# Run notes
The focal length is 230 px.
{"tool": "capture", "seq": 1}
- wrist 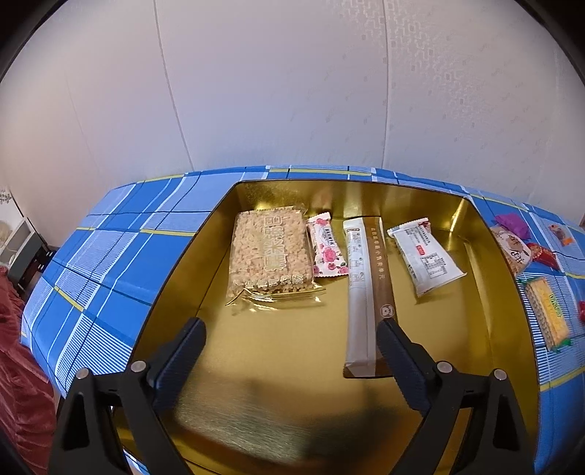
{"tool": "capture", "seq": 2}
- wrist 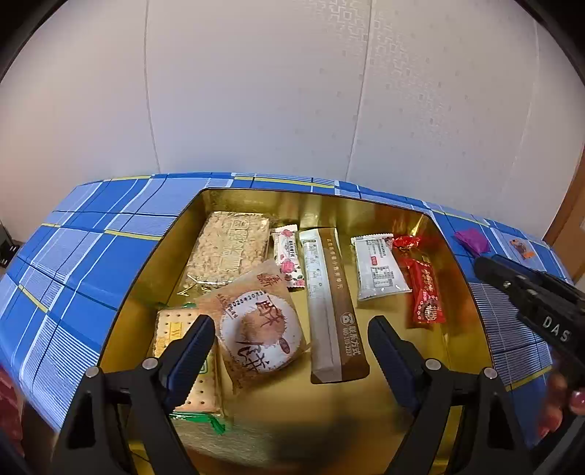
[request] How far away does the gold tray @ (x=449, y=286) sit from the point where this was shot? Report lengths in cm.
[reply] 18.2 centimeters
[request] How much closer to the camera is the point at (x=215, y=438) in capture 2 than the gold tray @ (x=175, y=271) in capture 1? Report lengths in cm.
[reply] 5.1 centimeters
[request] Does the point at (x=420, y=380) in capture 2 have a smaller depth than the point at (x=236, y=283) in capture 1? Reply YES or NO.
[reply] YES
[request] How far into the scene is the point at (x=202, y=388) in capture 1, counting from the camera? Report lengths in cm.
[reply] 14.2 centimeters
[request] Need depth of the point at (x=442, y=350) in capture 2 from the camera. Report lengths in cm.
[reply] 16.3 centimeters
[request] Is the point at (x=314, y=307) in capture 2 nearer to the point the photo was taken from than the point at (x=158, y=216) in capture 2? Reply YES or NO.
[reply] YES
